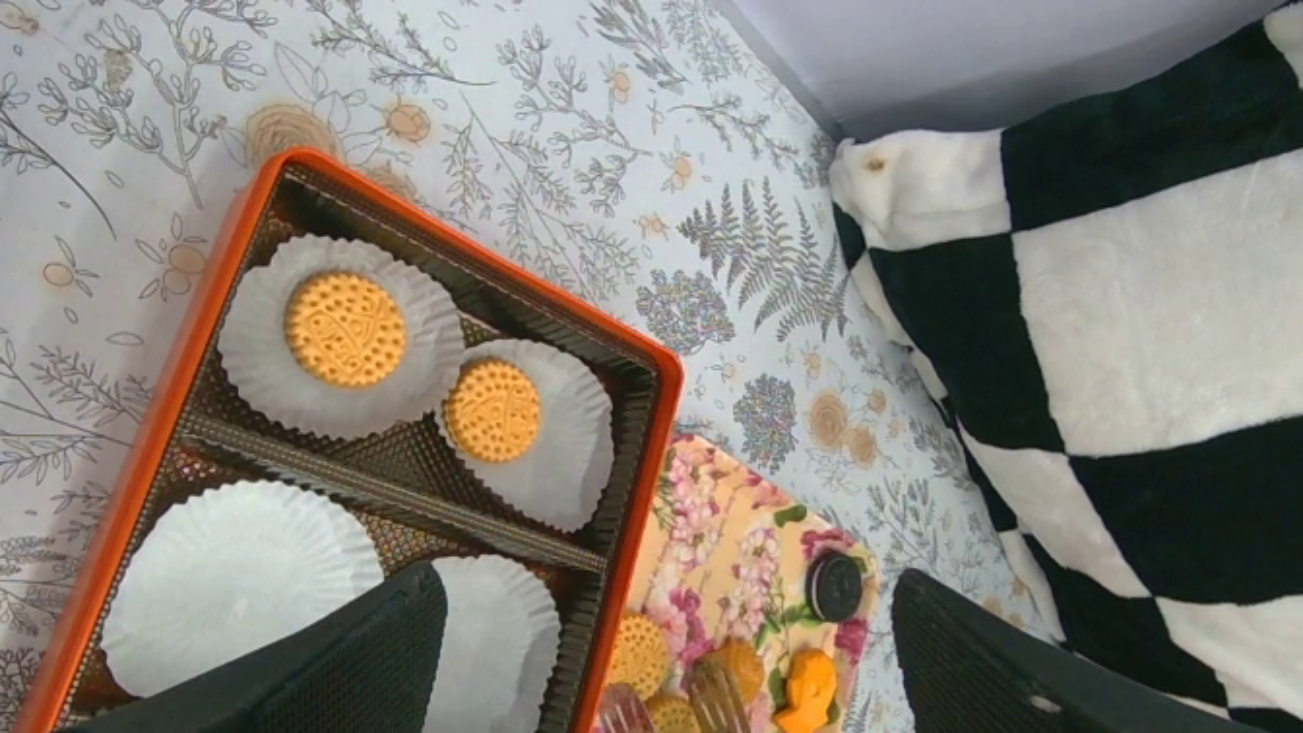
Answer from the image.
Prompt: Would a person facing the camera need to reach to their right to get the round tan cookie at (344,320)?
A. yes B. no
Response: A. yes

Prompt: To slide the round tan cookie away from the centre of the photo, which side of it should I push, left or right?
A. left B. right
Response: B. right

